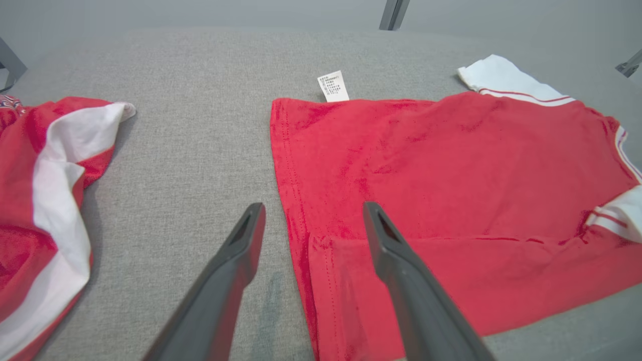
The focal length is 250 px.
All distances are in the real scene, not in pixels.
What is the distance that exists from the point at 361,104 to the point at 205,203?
17.3cm

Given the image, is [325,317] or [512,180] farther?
[512,180]

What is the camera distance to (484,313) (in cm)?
17.3

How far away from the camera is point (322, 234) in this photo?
0.185 meters

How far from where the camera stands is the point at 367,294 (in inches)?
6.64

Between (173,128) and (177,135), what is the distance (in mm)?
10

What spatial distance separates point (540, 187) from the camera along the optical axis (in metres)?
0.231

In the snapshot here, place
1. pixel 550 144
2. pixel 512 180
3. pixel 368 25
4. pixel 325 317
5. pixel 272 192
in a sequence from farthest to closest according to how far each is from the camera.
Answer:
pixel 368 25 → pixel 550 144 → pixel 512 180 → pixel 272 192 → pixel 325 317

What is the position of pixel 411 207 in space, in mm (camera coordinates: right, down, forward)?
(76, 14, 205)

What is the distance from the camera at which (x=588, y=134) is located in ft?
0.904

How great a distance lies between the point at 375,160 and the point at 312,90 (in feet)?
0.371

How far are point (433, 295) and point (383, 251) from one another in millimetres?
19

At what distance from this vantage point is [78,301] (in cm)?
15.1

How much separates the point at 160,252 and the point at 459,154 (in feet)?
0.882

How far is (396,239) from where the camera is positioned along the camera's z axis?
83mm

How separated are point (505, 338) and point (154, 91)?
38.1cm

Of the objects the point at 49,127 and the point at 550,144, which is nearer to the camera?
the point at 49,127

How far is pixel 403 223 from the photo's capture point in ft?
0.647

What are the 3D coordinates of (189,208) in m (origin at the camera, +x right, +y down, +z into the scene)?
(-0.100, 0.013, 0.187)

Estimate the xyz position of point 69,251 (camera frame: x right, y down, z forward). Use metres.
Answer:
(-0.155, 0.037, 0.144)

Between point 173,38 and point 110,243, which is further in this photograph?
point 173,38

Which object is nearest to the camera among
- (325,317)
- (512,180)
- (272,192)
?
(325,317)

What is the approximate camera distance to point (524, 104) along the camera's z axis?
28.6cm
